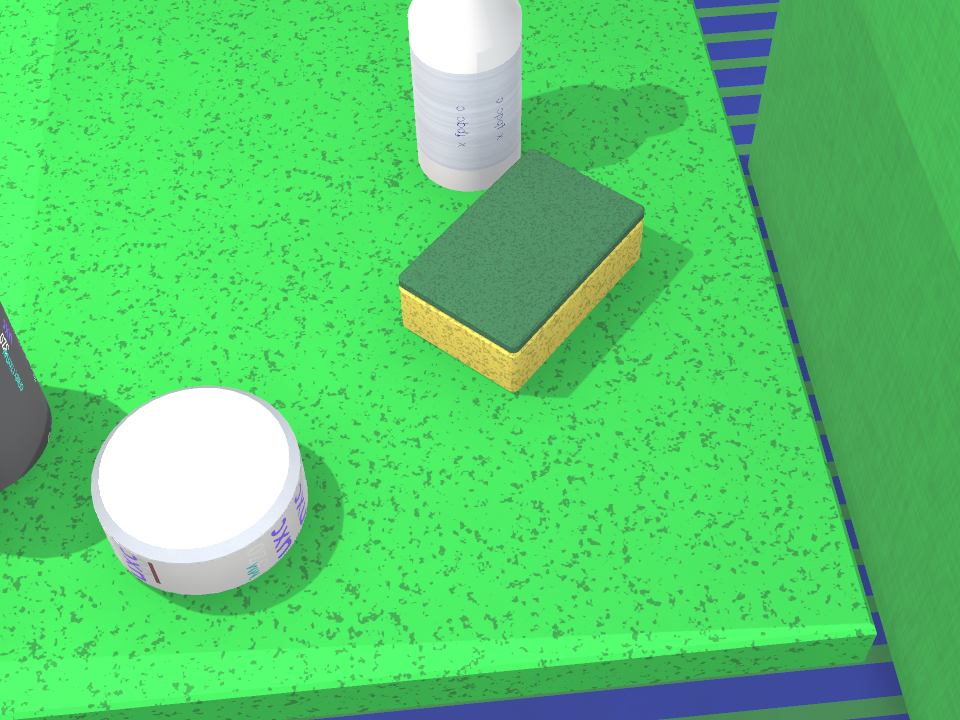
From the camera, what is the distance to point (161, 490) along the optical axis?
56.0cm

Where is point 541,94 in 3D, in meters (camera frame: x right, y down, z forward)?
(0.033, -0.141, 0.743)

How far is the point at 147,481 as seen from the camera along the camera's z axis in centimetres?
56.3

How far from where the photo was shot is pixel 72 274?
2.212 ft

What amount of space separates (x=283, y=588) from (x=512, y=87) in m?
0.258

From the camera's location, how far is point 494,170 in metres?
0.694

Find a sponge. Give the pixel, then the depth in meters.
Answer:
(521, 268), 0.624 meters

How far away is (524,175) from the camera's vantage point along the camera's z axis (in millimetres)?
658

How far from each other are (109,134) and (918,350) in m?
0.712

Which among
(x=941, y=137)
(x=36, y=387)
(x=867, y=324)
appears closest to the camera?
(x=36, y=387)

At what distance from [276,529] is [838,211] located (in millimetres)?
916

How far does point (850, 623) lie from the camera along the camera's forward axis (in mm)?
558

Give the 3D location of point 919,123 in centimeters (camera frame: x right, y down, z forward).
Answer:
(35.0, -18.8, 111.3)

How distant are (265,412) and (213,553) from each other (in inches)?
2.61

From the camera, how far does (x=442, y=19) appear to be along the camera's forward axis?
624 mm

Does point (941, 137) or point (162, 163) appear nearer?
point (162, 163)

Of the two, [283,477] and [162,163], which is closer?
[283,477]

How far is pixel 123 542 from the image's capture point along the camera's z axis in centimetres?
55.0
